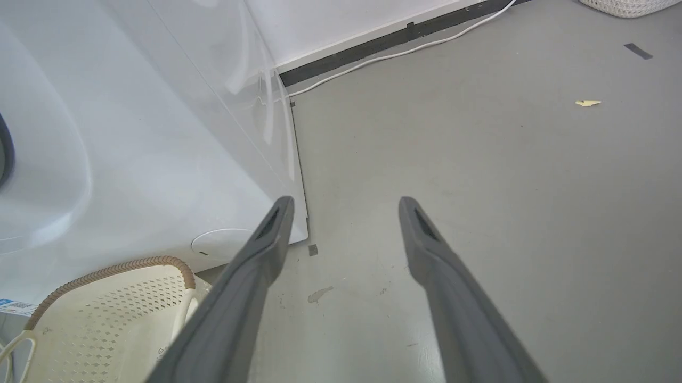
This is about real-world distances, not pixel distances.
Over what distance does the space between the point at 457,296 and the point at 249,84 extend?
42.4cm

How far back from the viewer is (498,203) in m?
0.44

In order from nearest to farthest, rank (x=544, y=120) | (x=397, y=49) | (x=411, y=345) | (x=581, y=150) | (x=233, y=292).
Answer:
(x=233, y=292)
(x=411, y=345)
(x=581, y=150)
(x=544, y=120)
(x=397, y=49)

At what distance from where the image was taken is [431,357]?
34.7cm

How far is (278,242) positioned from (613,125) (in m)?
0.66

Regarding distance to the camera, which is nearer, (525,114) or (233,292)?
(233,292)

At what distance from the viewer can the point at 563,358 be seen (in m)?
0.31

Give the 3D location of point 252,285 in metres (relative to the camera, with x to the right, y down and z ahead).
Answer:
(-0.023, 0.026, 0.071)

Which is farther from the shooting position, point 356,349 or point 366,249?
point 366,249

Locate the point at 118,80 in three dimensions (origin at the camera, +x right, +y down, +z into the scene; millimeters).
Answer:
(-164, -82, 189)

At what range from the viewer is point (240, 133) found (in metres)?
0.30

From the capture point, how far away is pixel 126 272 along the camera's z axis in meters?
0.38

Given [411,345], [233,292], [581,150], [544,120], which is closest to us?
[233,292]

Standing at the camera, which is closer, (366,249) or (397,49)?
(366,249)

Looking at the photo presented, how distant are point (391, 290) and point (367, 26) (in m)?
0.67

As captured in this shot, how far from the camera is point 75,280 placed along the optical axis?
37.8 cm

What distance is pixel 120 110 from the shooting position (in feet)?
0.68

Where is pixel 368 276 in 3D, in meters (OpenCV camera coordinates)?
(0.050, 0.144, 0.429)

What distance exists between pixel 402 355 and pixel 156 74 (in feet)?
1.39

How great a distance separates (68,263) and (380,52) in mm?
811

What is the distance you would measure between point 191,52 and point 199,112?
71 millimetres

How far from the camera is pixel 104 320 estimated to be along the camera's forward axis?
0.44 m

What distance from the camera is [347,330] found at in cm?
39.4
